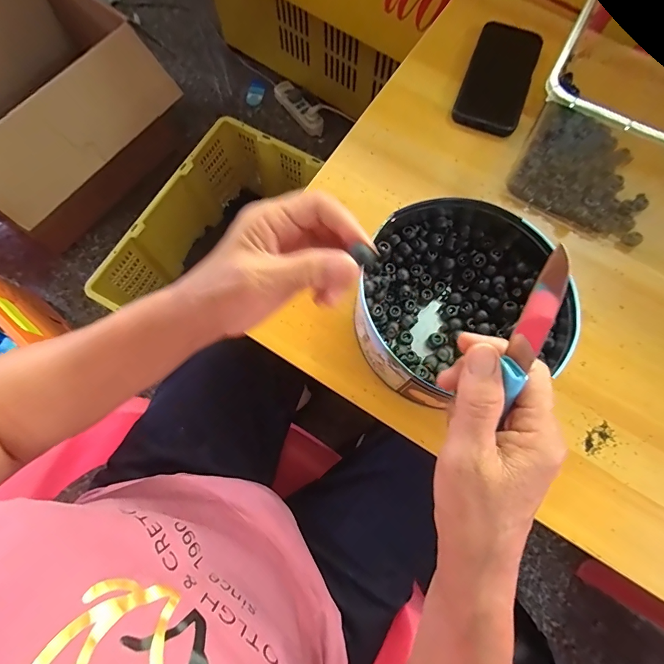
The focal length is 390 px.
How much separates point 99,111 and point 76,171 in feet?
0.439

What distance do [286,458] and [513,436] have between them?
1.492 ft

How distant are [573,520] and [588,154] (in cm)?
40.0

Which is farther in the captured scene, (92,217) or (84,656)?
(92,217)

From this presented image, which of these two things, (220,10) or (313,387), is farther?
(220,10)

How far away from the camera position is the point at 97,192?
0.990 metres

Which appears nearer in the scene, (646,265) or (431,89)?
(646,265)

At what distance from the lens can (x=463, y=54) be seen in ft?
1.610

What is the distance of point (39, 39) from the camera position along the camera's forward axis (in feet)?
2.896

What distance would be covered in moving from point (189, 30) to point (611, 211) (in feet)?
4.293

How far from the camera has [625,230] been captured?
42.5 cm

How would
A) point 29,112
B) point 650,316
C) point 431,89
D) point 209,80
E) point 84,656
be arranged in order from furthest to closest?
point 209,80
point 29,112
point 431,89
point 650,316
point 84,656

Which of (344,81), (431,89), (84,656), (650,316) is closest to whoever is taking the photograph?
(84,656)

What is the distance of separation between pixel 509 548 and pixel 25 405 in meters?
0.349

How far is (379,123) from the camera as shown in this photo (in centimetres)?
46.4

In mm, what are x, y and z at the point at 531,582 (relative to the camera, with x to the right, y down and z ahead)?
(414, 520, 801)

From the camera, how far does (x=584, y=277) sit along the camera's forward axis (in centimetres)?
41.8

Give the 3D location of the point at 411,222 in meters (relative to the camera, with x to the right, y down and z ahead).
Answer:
(0.083, -0.114, 0.399)

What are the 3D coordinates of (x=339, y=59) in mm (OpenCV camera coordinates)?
(18, -678, 959)

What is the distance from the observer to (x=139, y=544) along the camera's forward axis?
231 mm

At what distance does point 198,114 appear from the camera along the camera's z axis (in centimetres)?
110.2

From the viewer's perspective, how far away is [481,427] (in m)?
0.204

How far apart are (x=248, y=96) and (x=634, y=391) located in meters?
1.196
